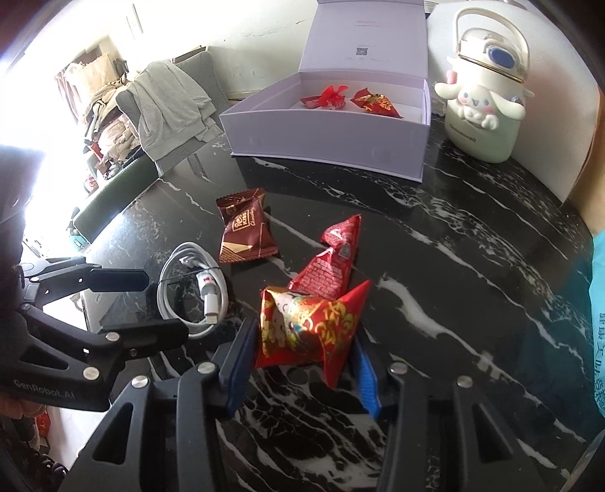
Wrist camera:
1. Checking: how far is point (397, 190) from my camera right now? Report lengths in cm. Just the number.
18.6
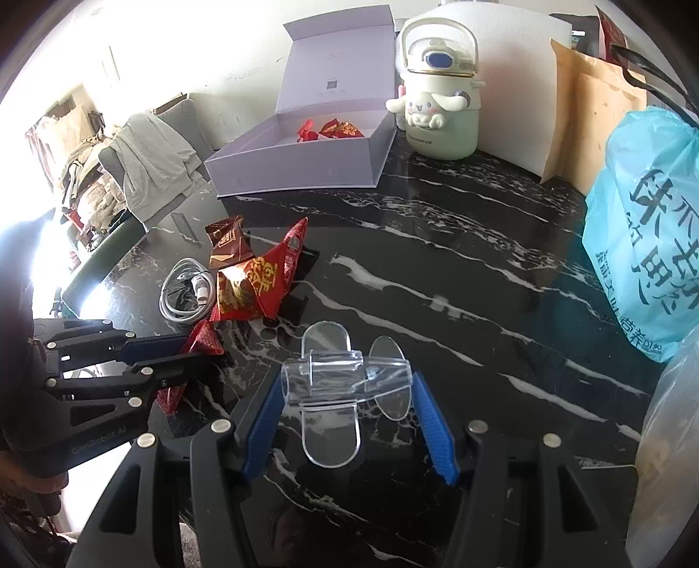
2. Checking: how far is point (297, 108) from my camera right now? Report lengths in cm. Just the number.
39.3
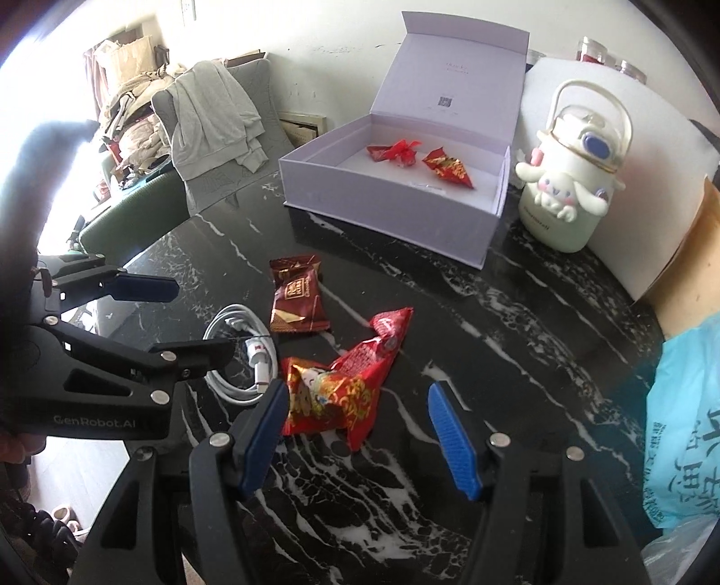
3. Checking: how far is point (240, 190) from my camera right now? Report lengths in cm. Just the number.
32.9
